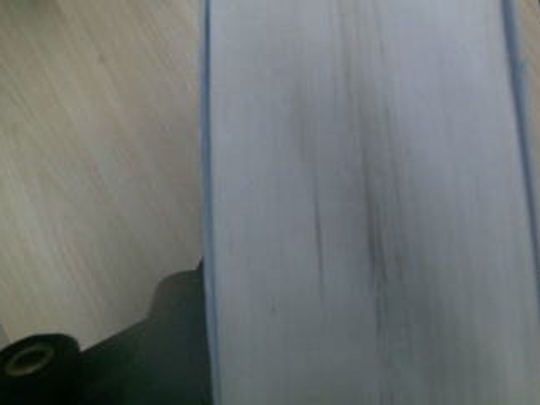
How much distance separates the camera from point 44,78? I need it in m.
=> roughly 0.296m
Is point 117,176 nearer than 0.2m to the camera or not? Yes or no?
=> no
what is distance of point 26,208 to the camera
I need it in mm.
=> roughly 283mm
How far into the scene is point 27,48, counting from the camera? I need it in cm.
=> roughly 29.9cm
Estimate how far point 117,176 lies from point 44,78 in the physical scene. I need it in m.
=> roughly 0.097m
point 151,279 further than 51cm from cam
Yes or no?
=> no
